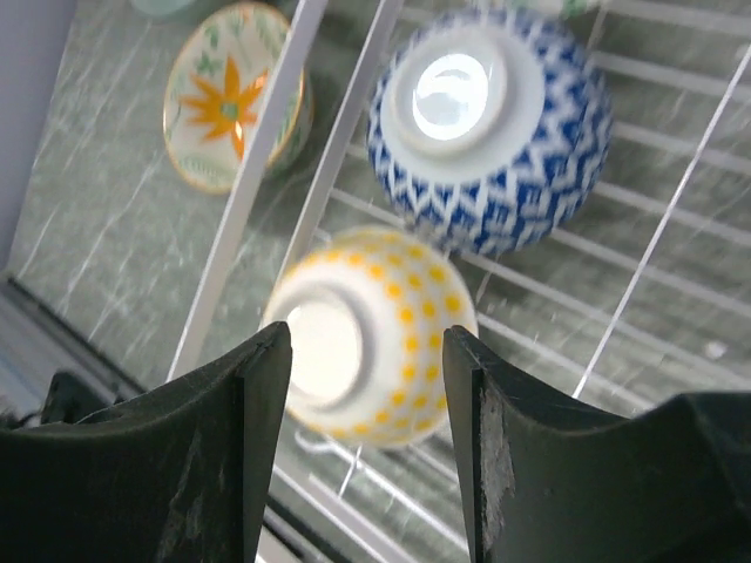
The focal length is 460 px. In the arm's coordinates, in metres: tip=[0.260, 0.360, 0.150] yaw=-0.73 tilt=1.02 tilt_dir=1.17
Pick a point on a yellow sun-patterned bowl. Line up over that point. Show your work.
Yellow sun-patterned bowl: at (369, 305)
Going straight down, the gripper lands at: (486, 320)
Error right in the picture ≈ -0.026 m
Error up in the picture ≈ 0.009 m
Picture right, in the arm's axes = (cos(yaw), sin(yaw)) = (cos(-0.73), sin(-0.73)) = (0.745, -0.667)
Picture up, in the arm's axes = (-sin(yaw), cos(yaw)) = (0.667, 0.745)
Move = error right × picture right + error up × picture up = -0.026 × (0.745, -0.667) + 0.009 × (0.667, 0.745) = (-0.013, 0.024) m
Goal = tip + move = (0.260, 0.360) + (-0.013, 0.024) = (0.247, 0.384) m
Distance to move = √((-0.013)² + 0.024²) = 0.027 m
Already lined up (within 0.02 m)? 0.027 ≥ 0.02, so no
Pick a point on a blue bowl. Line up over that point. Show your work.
Blue bowl: at (491, 196)
Going straight down, the gripper lands at: (486, 320)
Error right in the picture ≈ 0.026 m
Error up in the picture ≈ 0.052 m
Picture right, in the arm's axes = (cos(yaw), sin(yaw)) = (cos(-0.73), sin(-0.73)) = (0.745, -0.667)
Picture up, in the arm's axes = (-sin(yaw), cos(yaw)) = (0.667, 0.745)
Move = error right × picture right + error up × picture up = 0.026 × (0.745, -0.667) + 0.052 × (0.667, 0.745) = (0.054, 0.021) m
Goal = tip + move = (0.260, 0.360) + (0.054, 0.021) = (0.314, 0.381) m
Distance to move = √(0.054² + 0.021²) = 0.058 m
Already lined up (within 0.02 m)? 0.058 ≥ 0.02, so no
